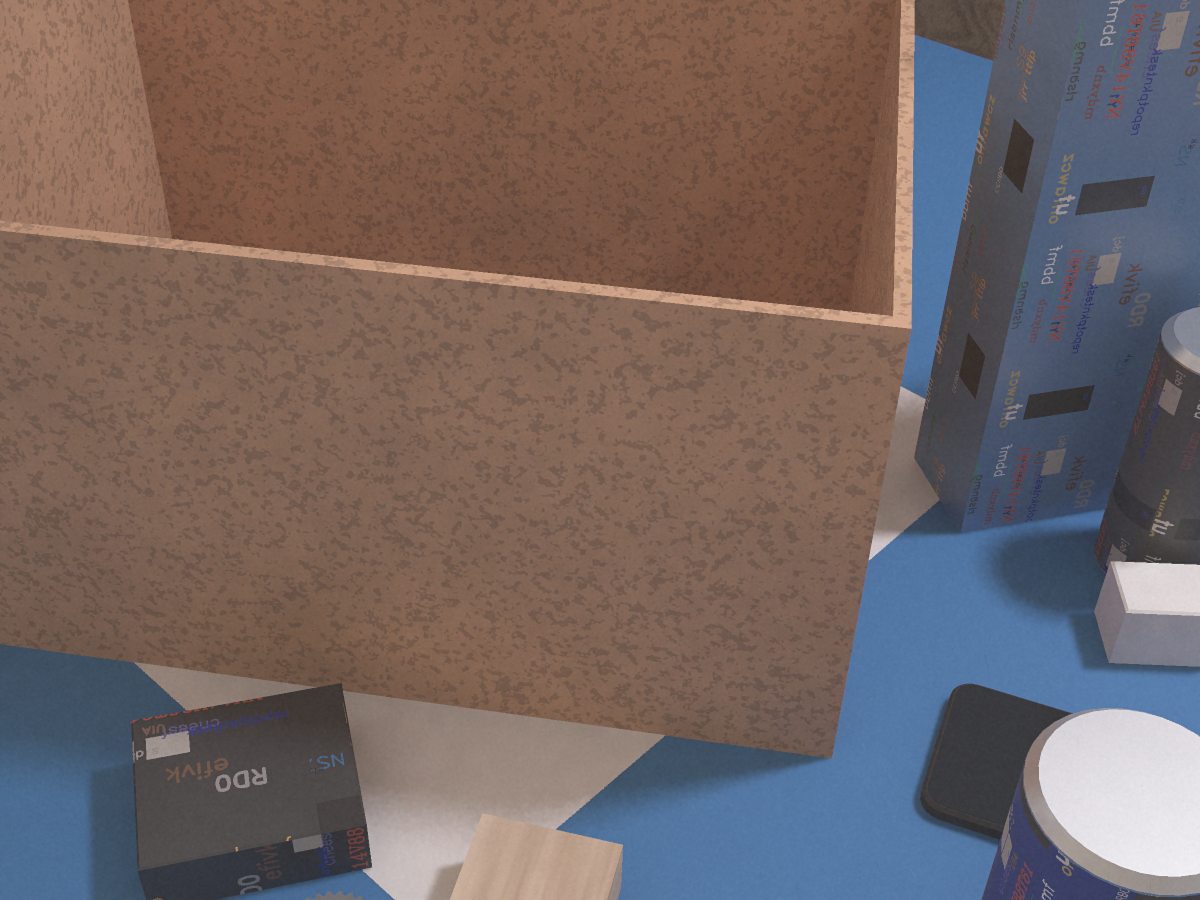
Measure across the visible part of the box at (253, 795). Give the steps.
Actual size ≈ 8.3 cm
Endpoints: (135, 817), (357, 776)
Apparent size = √((357 - 135)² + (817 - 776)²) = 226 px
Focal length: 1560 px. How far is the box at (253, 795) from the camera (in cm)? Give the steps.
Distance = focal length · actual size / apparent size = 1560 · 8.3 / 226 = 57.3 cm
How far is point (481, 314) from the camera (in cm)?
52.8
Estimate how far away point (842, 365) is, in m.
0.518
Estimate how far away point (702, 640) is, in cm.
61.3
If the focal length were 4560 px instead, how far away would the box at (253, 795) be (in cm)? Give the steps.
Distance = focal length · actual size / apparent size = 4560 · 8.3 / 226 = 167.5 cm
